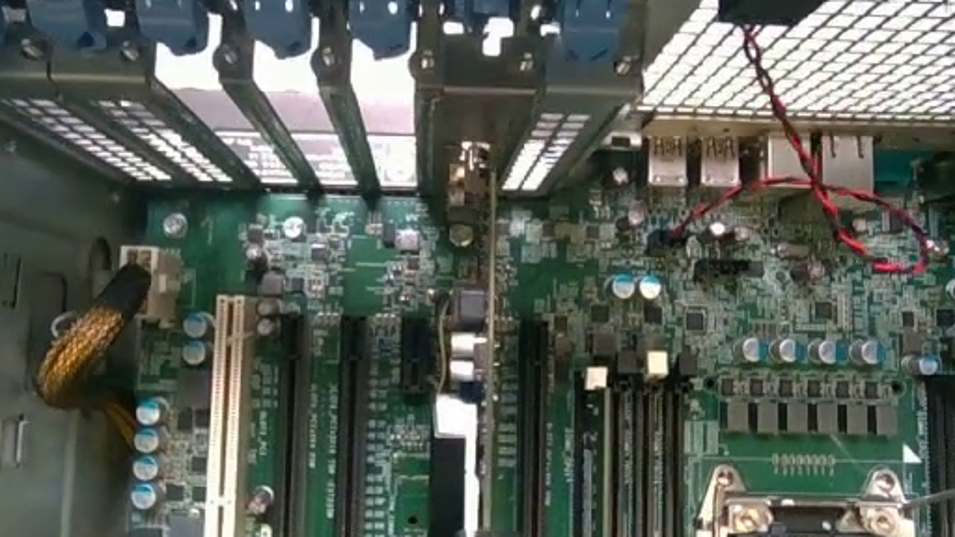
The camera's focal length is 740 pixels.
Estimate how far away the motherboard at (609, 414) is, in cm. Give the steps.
True size ≈ 27.6 cm
Endpoints: (140, 397), (934, 427)
Size in pixels = √((934 − 140)² + (427 − 397)²) = 795 px
Distance = focal length × true size / size in pixels = 740 × 27.6 / 795 = 25.7 cm
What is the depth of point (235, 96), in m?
0.16
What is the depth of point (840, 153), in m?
0.23
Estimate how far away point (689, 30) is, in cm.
16.8
